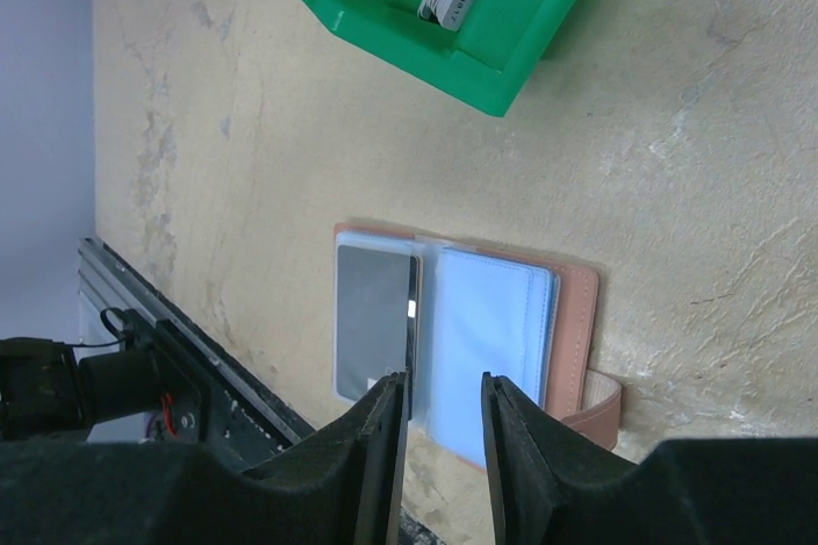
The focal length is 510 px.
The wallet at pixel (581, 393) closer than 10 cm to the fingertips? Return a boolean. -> True
